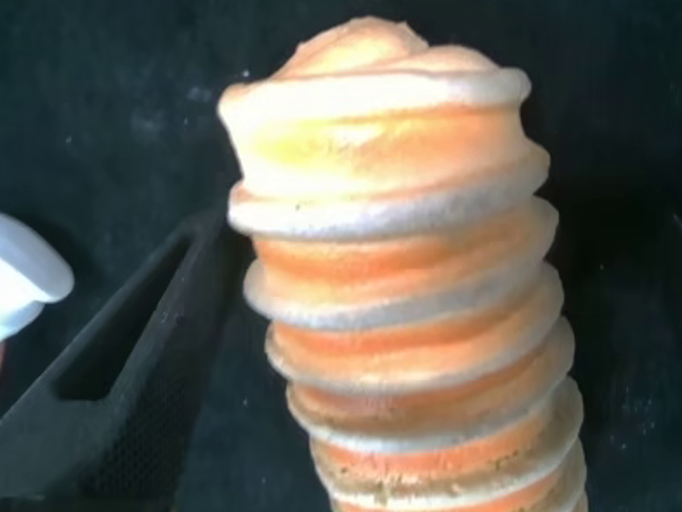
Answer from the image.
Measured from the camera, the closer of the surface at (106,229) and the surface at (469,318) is the surface at (469,318).
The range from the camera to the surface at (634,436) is 15 centimetres.
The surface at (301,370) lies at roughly 9 centimetres from the camera.
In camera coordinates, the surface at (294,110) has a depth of 8 centimetres.
